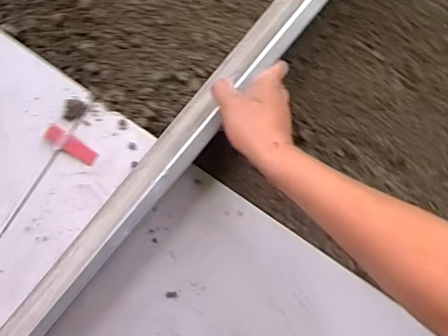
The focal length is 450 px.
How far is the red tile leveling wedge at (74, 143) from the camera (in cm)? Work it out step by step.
Edges: (46, 130), (95, 162)
True span ≈ 7.9 cm
Span in pixels = √((95 - 46)² + (162 - 130)²) = 59 px
Depth = focal length × true span / span in pixels = 450 × 7.9 / 59 = 60.3 cm
